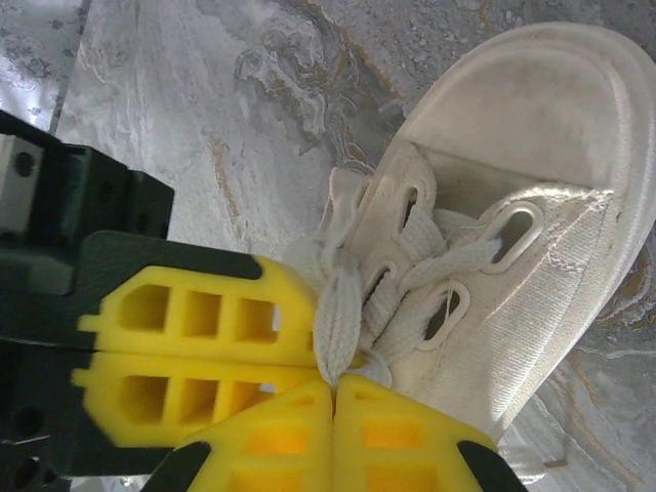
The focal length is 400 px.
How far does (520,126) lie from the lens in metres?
0.118

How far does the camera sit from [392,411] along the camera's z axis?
0.241 feet

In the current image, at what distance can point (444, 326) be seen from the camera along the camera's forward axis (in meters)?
0.123

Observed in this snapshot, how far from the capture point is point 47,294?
8.4 centimetres

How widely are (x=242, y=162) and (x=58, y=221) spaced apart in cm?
17.6

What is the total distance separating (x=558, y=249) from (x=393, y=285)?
0.162 ft

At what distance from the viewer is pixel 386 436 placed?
72 mm

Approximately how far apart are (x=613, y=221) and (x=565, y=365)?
0.071 meters

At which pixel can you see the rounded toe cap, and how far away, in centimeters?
(533, 113), 11.6 centimeters

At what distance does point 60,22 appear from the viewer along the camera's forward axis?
0.488 meters

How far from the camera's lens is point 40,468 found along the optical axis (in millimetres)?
96

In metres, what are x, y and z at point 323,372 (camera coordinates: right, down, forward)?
(-0.001, 0.029, 0.092)

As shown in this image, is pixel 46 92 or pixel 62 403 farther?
pixel 46 92

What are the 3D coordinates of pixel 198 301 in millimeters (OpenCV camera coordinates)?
(-30, 13, 93)

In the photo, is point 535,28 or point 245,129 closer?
point 535,28

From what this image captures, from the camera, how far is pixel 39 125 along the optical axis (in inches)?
21.28

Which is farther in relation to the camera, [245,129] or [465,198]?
[245,129]

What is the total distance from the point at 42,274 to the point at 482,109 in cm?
12.7
